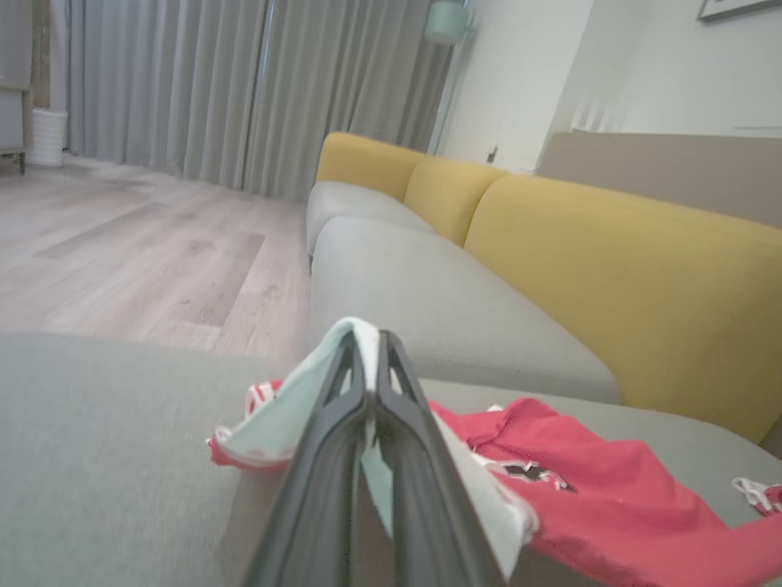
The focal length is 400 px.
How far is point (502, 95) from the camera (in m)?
2.284
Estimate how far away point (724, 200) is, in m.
0.951
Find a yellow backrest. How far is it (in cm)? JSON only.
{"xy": [699, 296], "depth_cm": 68.5}
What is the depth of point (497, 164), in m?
2.205
